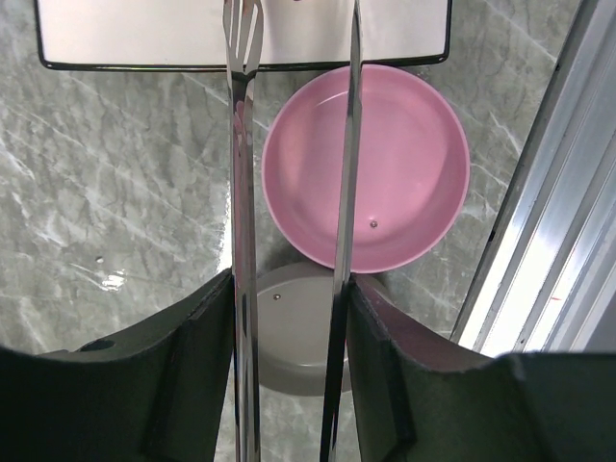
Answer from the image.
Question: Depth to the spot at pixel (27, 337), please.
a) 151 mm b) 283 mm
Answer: b)

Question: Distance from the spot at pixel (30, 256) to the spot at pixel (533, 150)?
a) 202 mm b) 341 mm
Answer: b)

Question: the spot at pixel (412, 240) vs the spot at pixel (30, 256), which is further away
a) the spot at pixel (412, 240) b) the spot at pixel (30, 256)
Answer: b)

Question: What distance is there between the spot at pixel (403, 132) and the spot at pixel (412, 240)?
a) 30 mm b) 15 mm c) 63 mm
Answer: c)

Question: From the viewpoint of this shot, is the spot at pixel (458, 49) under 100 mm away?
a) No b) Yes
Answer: a)

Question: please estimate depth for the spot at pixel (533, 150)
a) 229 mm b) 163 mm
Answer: a)

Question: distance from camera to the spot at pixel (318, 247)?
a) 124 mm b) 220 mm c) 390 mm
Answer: b)

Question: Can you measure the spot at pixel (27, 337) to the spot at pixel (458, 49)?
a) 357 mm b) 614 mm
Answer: a)

